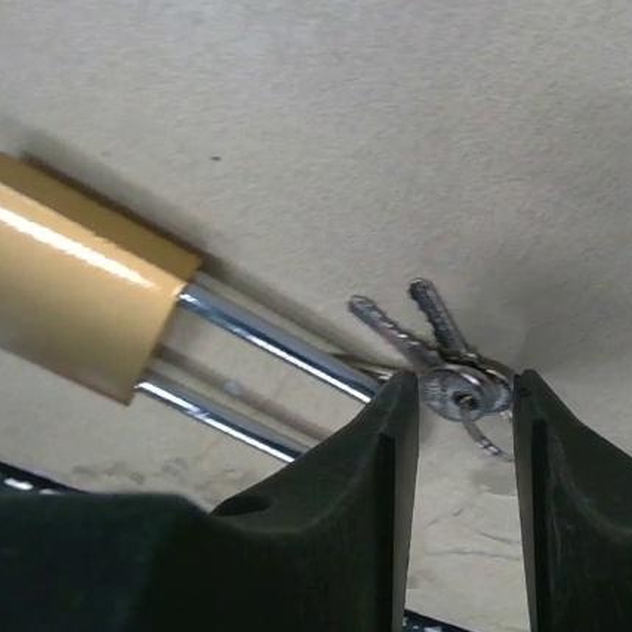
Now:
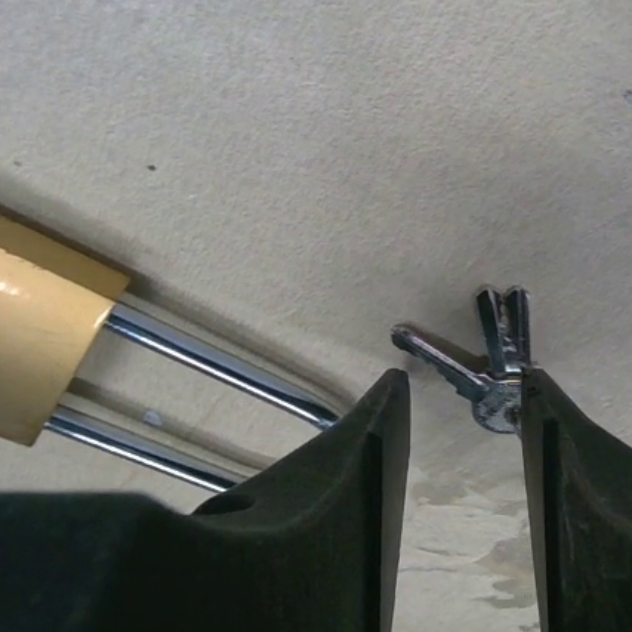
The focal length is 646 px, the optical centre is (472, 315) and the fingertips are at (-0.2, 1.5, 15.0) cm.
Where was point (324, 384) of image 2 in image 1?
[383, 367]
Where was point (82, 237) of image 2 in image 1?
[162, 221]
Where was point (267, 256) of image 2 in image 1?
[323, 244]
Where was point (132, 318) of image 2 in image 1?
[203, 298]
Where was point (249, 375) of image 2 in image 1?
[309, 356]
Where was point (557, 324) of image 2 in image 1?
[612, 324]
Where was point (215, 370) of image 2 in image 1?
[279, 350]
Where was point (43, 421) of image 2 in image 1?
[135, 384]
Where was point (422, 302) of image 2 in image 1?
[472, 294]
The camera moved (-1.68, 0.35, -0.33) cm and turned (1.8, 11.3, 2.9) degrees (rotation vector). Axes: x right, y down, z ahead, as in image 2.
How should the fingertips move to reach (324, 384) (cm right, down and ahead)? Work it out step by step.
In image 1: (383, 367)
Lens distortion: small
Corrected for the turn = (383, 367) rotated by (-1.8, -11.3, -2.9) degrees = (251, 399)
Parallax in x = 251 - 324 = -73 px
Pixels from centre = 251 - 472 = -221 px
Depth = (focal length * move right - pixels from centre * move ahead) / parallax = (646 * (-1.68) - (-221) * (-0.33)) / (-73) = (-1085.28 - 72.93) / (-73) = -1158.21 / (-73) = 15.9 cm
Right of the camera = (x - centre x) * depth / focal length = (324 - 472) * 15.9 / 646 = -3.6 cm
Down from the camera = (y - centre y) * depth / focal length = (384 - 315) * 15.9 / 646 = 1.7 cm
Offset = (right, down, depth) - fingertips = (-3.6, 1.7, 15.9) - (-0.2, 1.5, 15.0) = (-3.4, 0.2, 0.9) cm
Between the fingers? maybe
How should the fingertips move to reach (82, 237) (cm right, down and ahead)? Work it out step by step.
In image 1: (162, 221)
Lens distortion: small
Corrected for the turn = (162, 221) rotated by (-1.8, -11.3, -2.9) degrees = (-17, 252)
Parallax in x = -17 - 82 = -99 px
Pixels from centre = -17 - 472 = -489 px
Depth = (focal length * move right - pixels from centre * move ahead) / parallax = (646 * (-1.68) - (-489) * (-0.33)) / (-99) = (-1085.28 - 161.37) / (-99) = -1246.65 / (-99) = 12.6 cm
Right of the camera = (x - centre x) * depth / focal length = (82 - 472) * 12.6 / 646 = -7.6 cm
Down from the camera = (y - centre y) * depth / focal length = (237 - 315) * 12.6 / 646 = -1.5 cm
Offset = (right, down, depth) - fingertips = (-7.6, -1.5, 12.6) - (-0.2, 1.5, 15.0) = (-7.4, -3.0, -2.4) cm
Between the fingers? no
